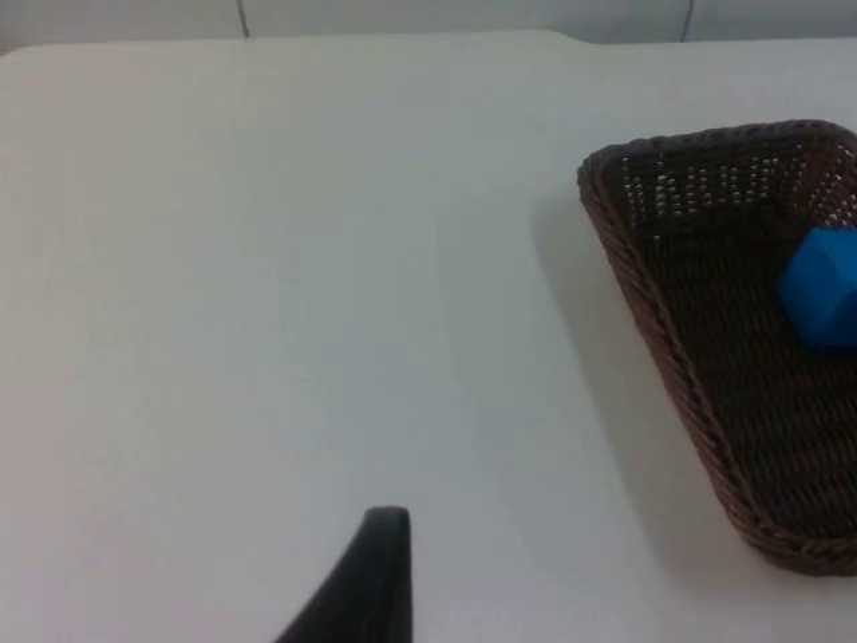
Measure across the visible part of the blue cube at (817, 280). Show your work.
Physical span: about 7.0 cm
Edges: (817, 228), (817, 348)
Span in pixels = 348 - 228 = 120 px
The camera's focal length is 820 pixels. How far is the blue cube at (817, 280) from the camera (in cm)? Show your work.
Distance = focal length * physical span / span in pixels = 820 * 7.0 / 120 = 47.8 cm
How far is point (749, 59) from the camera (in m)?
0.725
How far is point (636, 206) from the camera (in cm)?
54.6
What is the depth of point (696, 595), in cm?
40.7
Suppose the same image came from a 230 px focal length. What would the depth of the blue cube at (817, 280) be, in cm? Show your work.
Distance = focal length * physical span / span in pixels = 230 * 7.0 / 120 = 13.4 cm
